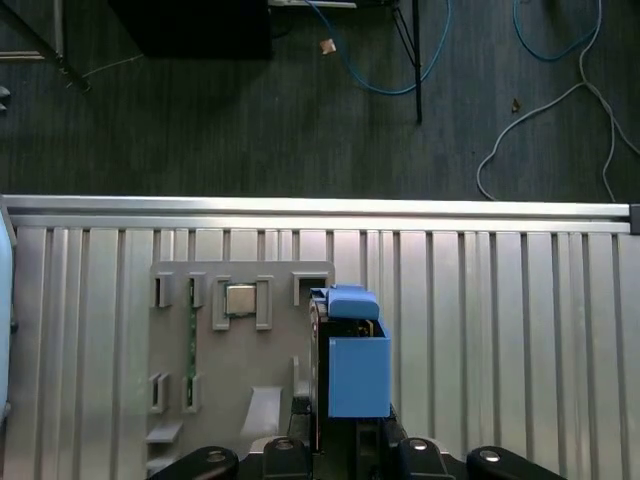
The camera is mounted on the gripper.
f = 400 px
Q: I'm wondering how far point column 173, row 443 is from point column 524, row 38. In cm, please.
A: 159.9
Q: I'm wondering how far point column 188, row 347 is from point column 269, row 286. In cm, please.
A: 10.8
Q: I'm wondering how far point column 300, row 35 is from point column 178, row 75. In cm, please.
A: 42.3
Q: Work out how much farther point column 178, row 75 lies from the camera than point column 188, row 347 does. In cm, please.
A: 85.5
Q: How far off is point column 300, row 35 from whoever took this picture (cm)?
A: 130.6
